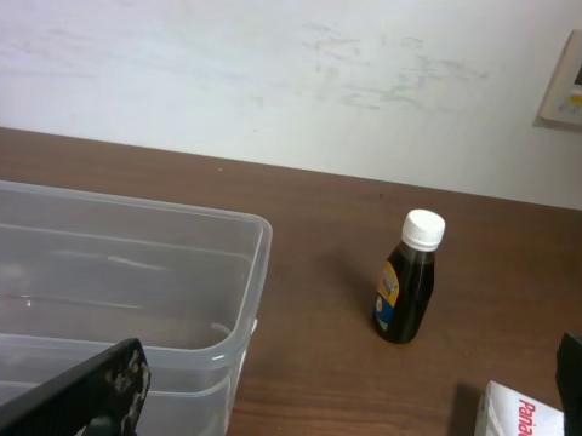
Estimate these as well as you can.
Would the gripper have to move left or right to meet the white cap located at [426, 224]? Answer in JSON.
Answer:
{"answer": "right"}
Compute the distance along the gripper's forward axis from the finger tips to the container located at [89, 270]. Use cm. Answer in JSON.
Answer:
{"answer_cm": 17.9}
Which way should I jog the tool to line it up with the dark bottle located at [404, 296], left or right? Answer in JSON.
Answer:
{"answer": "right"}
